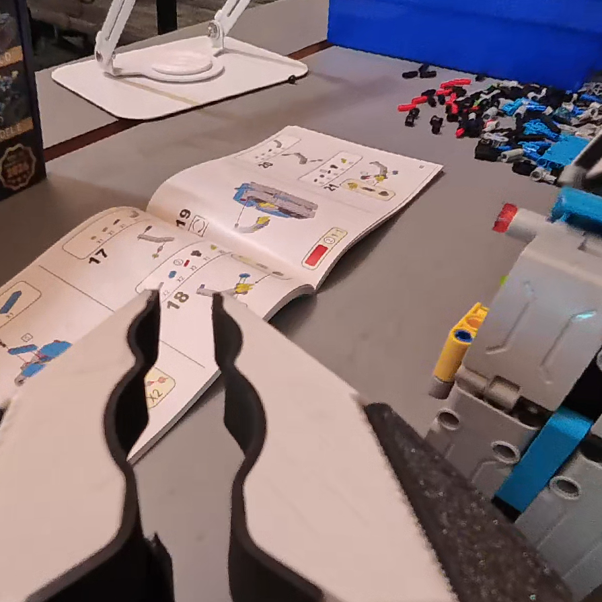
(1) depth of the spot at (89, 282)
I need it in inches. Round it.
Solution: The depth is 10 in.
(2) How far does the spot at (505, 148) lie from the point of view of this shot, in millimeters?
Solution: I'd estimate 467 mm.
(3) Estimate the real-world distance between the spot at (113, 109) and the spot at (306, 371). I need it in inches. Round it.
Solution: My estimate is 17 in.
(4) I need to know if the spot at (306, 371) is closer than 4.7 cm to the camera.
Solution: No.
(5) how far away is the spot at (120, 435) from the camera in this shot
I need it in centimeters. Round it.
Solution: The camera is 9 cm from the spot at (120, 435).
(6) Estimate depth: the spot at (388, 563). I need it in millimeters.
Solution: I'd say 69 mm.
